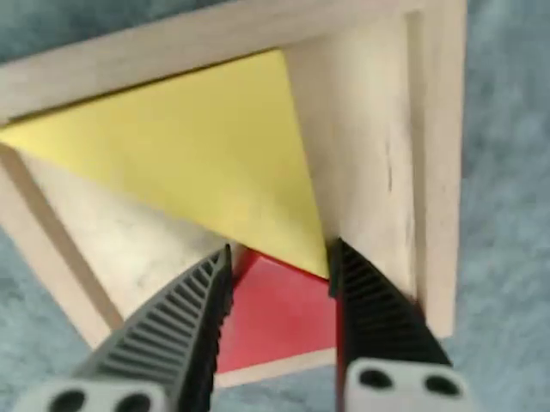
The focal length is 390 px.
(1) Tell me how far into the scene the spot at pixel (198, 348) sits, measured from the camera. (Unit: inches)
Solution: 3.5
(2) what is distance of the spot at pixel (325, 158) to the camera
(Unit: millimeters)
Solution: 109
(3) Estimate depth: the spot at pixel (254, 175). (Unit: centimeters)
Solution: 10.1
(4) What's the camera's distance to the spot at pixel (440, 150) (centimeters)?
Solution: 9.9
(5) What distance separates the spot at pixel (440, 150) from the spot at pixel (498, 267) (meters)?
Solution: 0.055
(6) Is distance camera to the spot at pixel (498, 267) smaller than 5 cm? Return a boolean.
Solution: false
